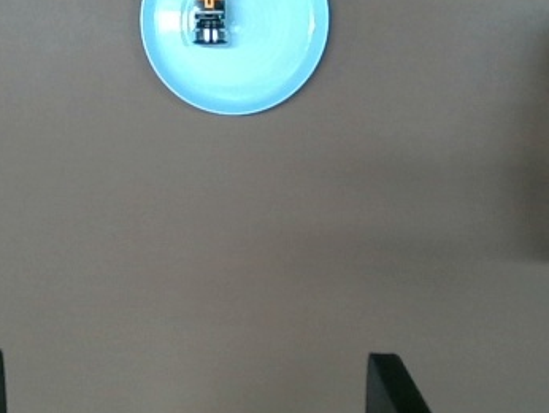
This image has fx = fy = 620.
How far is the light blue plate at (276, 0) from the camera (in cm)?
61.7
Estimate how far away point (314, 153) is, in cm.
63.7
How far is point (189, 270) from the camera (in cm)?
65.9
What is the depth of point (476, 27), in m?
0.613
